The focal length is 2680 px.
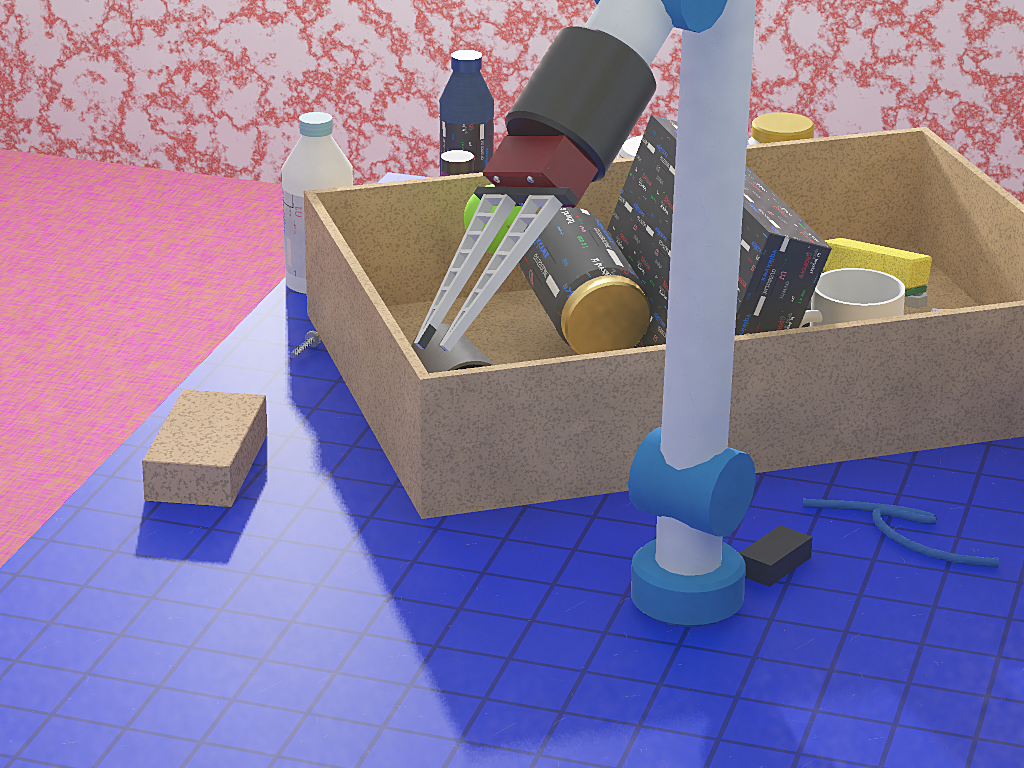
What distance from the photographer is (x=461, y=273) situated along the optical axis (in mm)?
1632

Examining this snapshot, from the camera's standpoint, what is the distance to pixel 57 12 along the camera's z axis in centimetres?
512.2

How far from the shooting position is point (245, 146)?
16.796 ft

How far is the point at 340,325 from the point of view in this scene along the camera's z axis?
228.7 centimetres

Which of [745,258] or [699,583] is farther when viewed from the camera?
[745,258]

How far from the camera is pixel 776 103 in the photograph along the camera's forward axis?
4757 mm

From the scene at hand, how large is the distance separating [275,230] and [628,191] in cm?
263.2

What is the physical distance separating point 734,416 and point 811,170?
453 millimetres

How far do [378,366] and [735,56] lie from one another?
508mm

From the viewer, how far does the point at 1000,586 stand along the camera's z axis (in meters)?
1.99

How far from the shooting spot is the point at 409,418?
2.08m

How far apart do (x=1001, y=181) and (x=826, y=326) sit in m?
2.66

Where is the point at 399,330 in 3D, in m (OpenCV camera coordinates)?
(-0.088, -0.042, 2.106)

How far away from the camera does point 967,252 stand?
2.45 meters

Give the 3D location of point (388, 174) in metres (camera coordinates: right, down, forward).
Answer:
(-0.126, -0.214, 2.736)

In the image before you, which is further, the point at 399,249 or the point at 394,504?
the point at 399,249

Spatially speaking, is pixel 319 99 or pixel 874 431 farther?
pixel 319 99

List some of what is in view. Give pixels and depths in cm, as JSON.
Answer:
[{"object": "jar", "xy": [586, 284], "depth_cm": 222.1}, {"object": "nut", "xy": [916, 300], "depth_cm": 243.4}]
